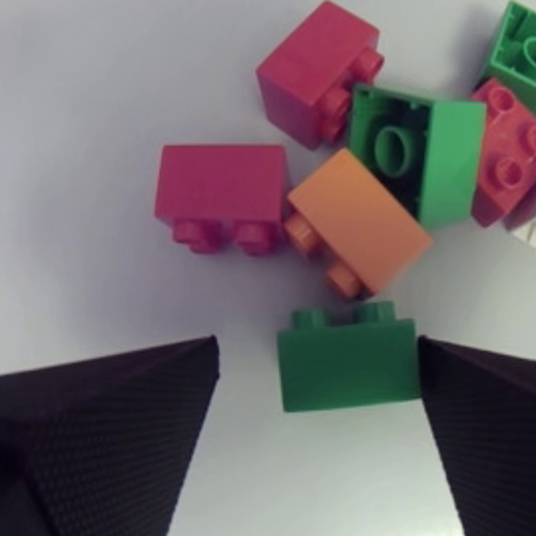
> Compute the real length of the green brick at (347, 363). Use cm.
around 3.1 centimetres
> how far away is the green brick at (347, 363) from the camera in this shot
Use cm.
That's 10.0 centimetres.
